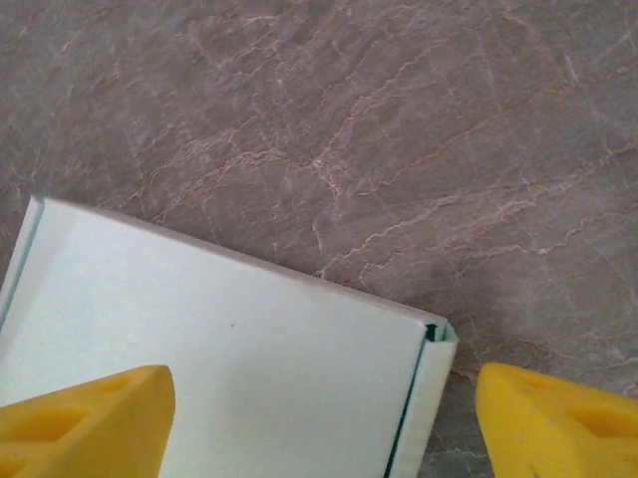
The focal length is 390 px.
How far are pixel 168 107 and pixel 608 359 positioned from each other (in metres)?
0.199

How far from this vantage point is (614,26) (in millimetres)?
130

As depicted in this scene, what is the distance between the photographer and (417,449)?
11.7 cm

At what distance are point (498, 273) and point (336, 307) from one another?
5.6 cm

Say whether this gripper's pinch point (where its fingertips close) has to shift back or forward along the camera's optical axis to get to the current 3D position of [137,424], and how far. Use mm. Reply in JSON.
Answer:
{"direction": "back", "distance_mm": 17}

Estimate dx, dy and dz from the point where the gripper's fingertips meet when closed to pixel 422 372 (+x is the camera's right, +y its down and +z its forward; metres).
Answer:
(0.029, 0.006, 0.022)

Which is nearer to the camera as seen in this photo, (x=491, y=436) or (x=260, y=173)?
(x=491, y=436)

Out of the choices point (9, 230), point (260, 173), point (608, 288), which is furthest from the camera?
point (9, 230)

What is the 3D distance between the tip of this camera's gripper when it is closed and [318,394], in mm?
31

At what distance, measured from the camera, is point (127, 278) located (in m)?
0.142

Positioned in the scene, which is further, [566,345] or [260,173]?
[260,173]

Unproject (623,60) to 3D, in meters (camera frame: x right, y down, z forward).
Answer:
(0.099, -0.058, 0.127)

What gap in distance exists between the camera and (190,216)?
0.560 ft

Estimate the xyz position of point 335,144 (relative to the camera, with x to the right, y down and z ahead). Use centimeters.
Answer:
(0.5, -3.6, 15.4)

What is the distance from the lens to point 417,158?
0.144 m

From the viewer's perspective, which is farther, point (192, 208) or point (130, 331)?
point (192, 208)

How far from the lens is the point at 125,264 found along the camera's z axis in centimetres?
14.3

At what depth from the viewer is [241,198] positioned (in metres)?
0.164

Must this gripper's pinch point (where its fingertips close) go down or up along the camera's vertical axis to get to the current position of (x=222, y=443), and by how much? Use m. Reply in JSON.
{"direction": "down", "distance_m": 0.034}

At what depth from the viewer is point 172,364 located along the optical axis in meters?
0.135

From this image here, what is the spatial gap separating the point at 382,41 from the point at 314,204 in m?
0.071

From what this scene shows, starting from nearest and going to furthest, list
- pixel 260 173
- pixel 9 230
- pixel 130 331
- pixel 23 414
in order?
pixel 23 414 < pixel 130 331 < pixel 260 173 < pixel 9 230

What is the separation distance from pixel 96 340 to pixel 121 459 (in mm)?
87

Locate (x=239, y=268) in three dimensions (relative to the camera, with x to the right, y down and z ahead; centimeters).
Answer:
(-2.8, 1.1, 13.2)

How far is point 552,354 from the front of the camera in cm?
12.2

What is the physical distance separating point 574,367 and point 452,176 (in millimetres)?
72

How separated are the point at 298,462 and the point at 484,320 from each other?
0.076 meters
